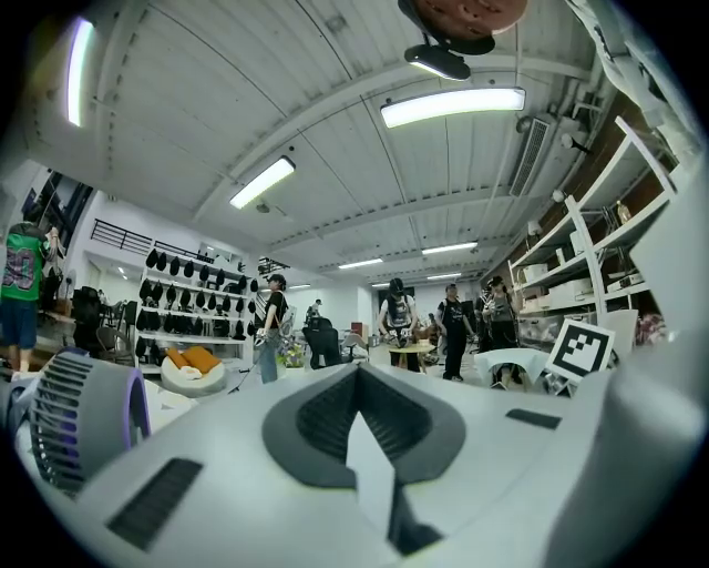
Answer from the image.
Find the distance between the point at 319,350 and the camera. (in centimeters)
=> Its depth is about 202.0 cm.
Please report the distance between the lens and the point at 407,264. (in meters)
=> Close to 4.838 m.
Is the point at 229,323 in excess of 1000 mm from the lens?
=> yes
